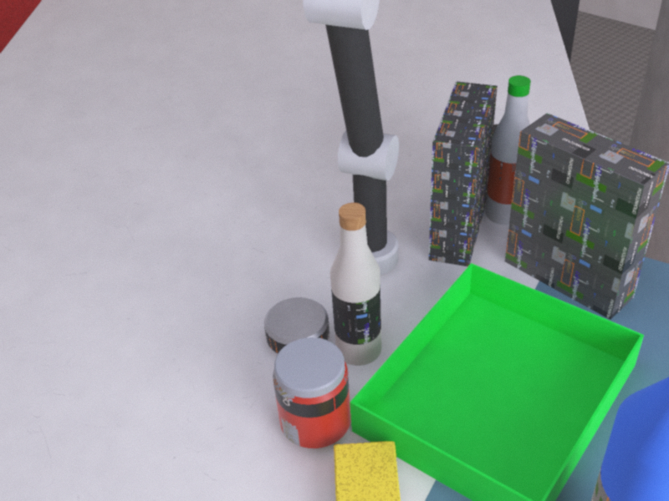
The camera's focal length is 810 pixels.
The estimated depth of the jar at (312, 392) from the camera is 87.5 cm.
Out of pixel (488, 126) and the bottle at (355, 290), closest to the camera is the bottle at (355, 290).
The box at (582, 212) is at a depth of 101.0 cm.
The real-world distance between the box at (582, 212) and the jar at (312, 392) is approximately 41.3 cm.
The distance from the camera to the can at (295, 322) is 104.9 cm.
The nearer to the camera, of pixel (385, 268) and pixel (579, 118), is pixel (385, 268).
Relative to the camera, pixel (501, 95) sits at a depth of 150.6 cm.
